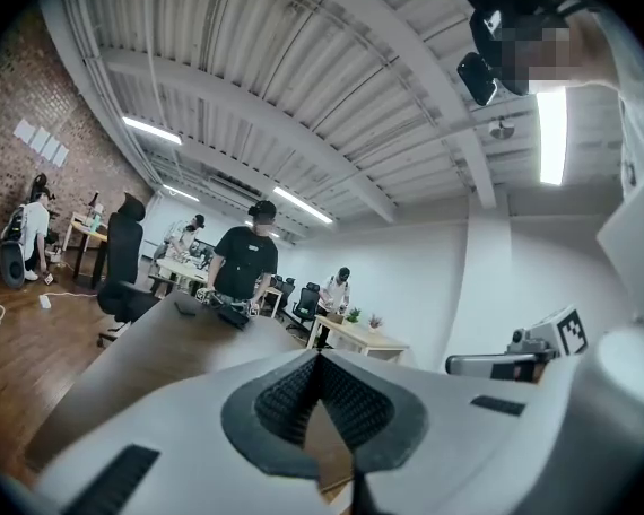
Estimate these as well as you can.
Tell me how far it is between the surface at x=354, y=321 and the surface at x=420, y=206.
Around 7.3 feet.
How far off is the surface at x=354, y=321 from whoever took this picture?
Around 6.8 feet.
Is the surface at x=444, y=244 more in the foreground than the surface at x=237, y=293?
No.
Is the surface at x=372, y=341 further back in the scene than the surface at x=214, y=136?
No.
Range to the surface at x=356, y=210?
Around 12.1 feet.
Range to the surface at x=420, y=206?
Around 8.8 feet.
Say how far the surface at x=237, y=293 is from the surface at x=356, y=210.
Around 10.2 feet.
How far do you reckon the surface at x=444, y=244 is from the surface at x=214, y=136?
Around 13.9 feet.
